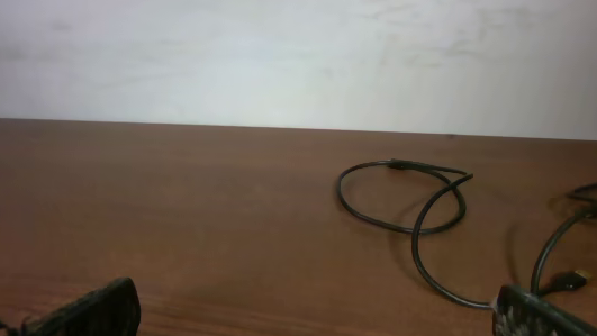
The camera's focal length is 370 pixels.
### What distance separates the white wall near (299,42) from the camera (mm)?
573

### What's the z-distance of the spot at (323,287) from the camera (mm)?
325

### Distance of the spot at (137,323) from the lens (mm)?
98

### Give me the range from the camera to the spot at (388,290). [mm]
316

